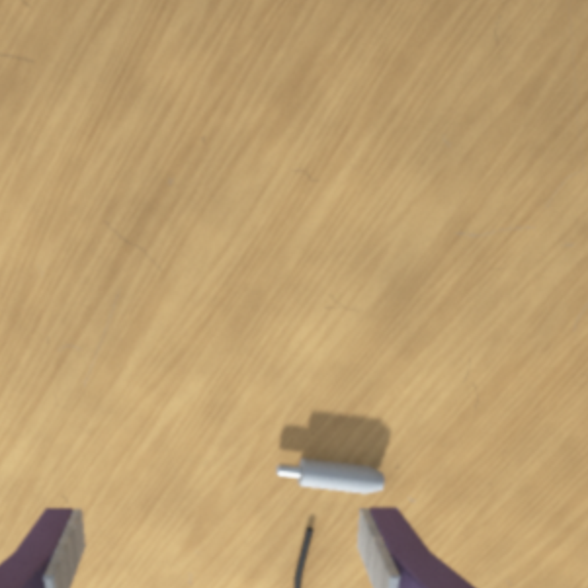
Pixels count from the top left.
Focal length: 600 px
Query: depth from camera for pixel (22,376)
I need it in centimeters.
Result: Roughly 24.5 centimeters from the viewpoint.
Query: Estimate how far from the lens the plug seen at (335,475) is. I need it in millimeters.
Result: 261 millimeters from the camera.
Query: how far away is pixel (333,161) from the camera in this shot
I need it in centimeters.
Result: Maybe 24.8 centimeters.
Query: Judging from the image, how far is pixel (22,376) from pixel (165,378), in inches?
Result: approx 2.5 inches
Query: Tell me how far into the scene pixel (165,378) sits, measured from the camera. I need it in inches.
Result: It's roughly 10.0 inches from the lens.
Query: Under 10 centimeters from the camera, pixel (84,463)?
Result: No.
